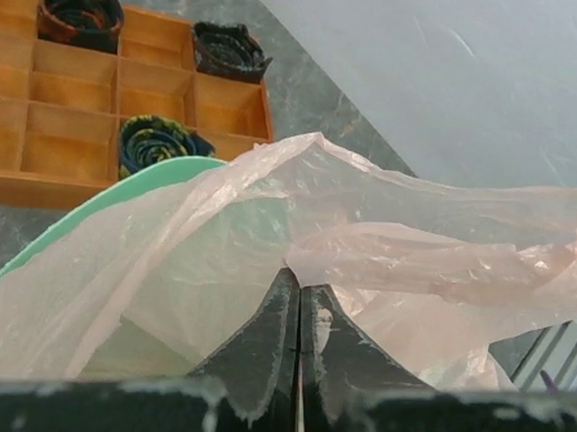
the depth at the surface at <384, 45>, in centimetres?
78.4cm
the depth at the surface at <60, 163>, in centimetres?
55.6cm
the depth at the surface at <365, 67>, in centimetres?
81.9cm
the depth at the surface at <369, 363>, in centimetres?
8.5cm
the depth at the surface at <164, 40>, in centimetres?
68.8cm
